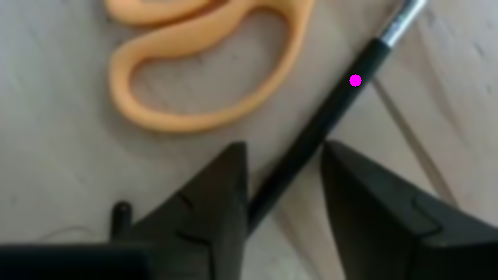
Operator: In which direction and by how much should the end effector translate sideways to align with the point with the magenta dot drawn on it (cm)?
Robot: 1.6 centimeters to the right
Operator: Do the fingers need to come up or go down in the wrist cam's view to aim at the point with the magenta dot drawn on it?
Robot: Up
